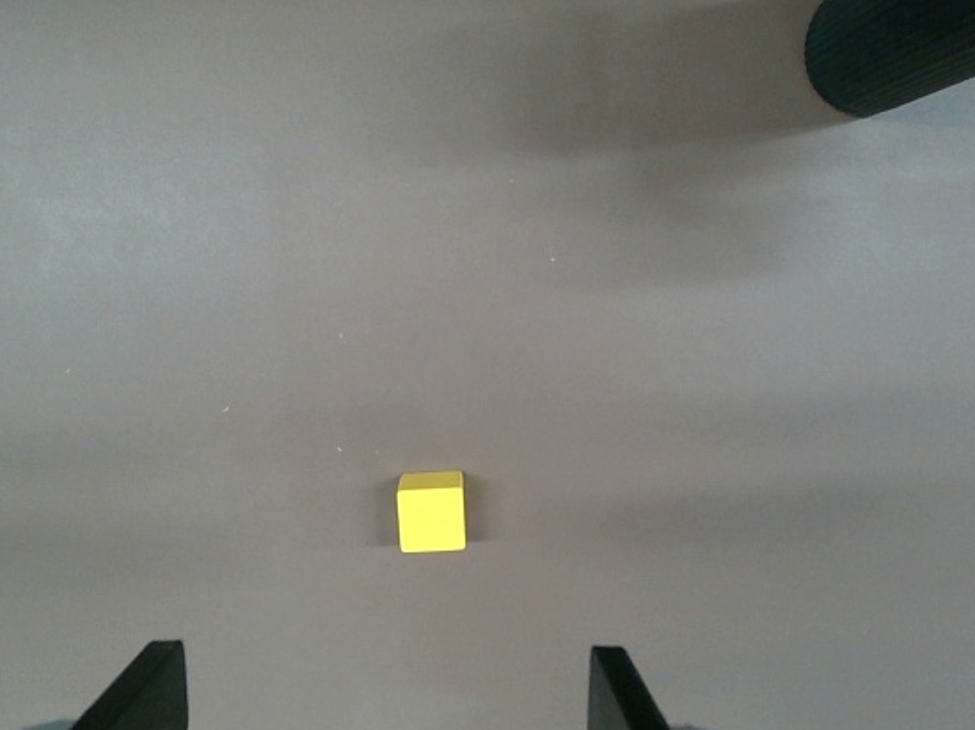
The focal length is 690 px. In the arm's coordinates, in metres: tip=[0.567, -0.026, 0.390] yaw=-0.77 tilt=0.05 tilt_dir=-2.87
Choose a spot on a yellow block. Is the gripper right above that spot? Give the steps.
Yellow block: pixel (428, 498)
Where the gripper would land: (434, 409)
Gap right in the picture ≈ -0.003 m
Gap up in the picture ≈ -0.057 m
Picture right, in the arm's axes = (cos(yaw), sin(yaw)) = (cos(-0.77), sin(-0.77)) = (0.718, -0.696)
Picture up, in the arm's axes = (-sin(yaw), cos(yaw)) = (0.696, 0.718)
Move = gap right × picture right + gap up × picture up = -0.003 × (0.718, -0.696) + (-0.057) × (0.696, 0.718) = (-0.042, -0.039) m
Target = tip + move = (0.567, -0.026) + (-0.042, -0.039) = (0.525, -0.065) m
Length of the move = √((-0.042)² + (-0.039)²) = 0.057 m
Lined up (within 0.02 m)? 0.057 ≥ 0.02, so no
